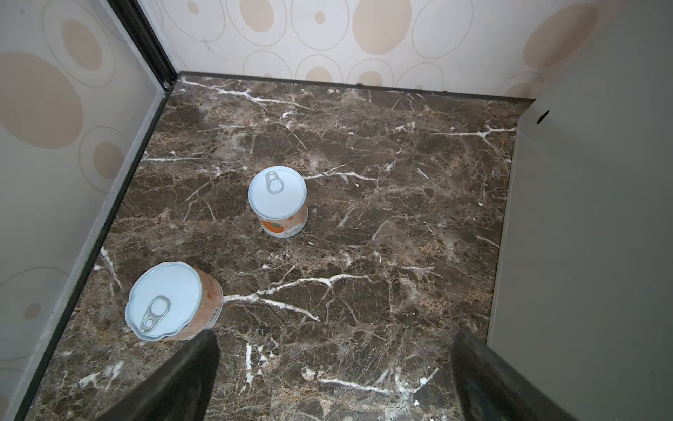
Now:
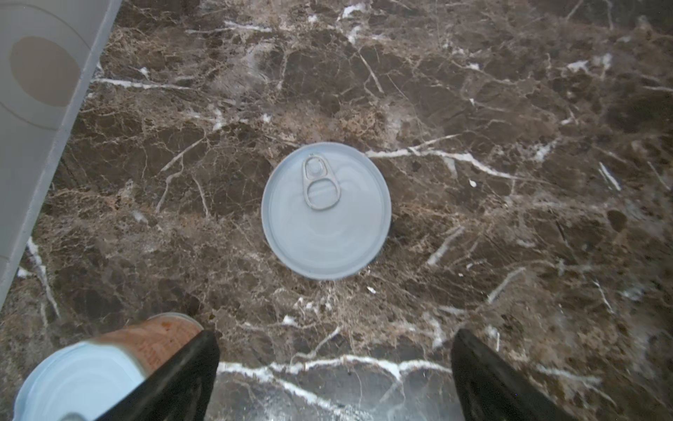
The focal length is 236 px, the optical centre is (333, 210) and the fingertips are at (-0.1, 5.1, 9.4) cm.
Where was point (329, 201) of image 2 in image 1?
[278, 188]
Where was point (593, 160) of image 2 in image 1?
[414, 167]
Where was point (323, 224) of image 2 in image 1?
[276, 199]
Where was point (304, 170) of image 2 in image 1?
[266, 178]
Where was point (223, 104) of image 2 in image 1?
[220, 163]
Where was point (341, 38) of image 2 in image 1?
[282, 127]
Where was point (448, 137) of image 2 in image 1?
[342, 165]
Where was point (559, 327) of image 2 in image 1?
[410, 246]
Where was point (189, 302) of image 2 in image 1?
[205, 266]
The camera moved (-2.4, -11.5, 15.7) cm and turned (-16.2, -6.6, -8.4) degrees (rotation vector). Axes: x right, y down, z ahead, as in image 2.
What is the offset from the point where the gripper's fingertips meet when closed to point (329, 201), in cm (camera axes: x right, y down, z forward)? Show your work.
Match in image 1: (278, 188)
Lens distortion: small
Without the rotation = (278, 188) rotated by (16.2, 6.6, 8.4) degrees = (312, 112)
Parallax in y = 112 - 201 = -89 px
Pixels from centre = 112 - 210 = -98 px
Depth = (focal length · move down - pixels from centre · move ahead) / parallax = (236 · (-11.5) - (-98) · 15.7) / (-89) = (-2714 - (-1538.6)) / (-89) = -1175.4 / (-89) = 13.2 cm
Right of the camera = (x - centre x) · depth / focal length = (329 - 333) · 13.2 / 236 = -0.2 cm
Down from the camera = (y - centre y) · depth / focal length = (201 - 210) · 13.2 / 236 = -0.5 cm
From the fingertips = (right, down, depth) - fingertips = (-0.2, -0.5, 13.2) - (-0.1, 5.1, 9.4) = (-0.1, -5.6, 3.8) cm
Between the fingers? no
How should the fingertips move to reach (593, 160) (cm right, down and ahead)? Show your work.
Match in image 1: (414, 167)
Lens distortion: small
Without the rotation = (414, 167) rotated by (16.2, 6.6, 8.4) degrees = (467, 105)
Parallax in x = 467 - 593 = -126 px
Pixels from centre = 467 - 333 = 134 px
Depth = (focal length · move right - pixels from centre · move ahead) / parallax = (236 · (-2.4) - 134 · 15.7) / (-126) = (-566.4 - 2103.8) / (-126) = -2670.2 / (-126) = 21.2 cm
Right of the camera ≈ 23.5 cm
Down from the camera ≈ -4.2 cm
From the fingertips = (right, down, depth) - fingertips = (23.5, -4.2, 21.2) - (-0.1, 5.1, 9.4) = (23.6, -9.3, 11.8) cm
Between the fingers? no
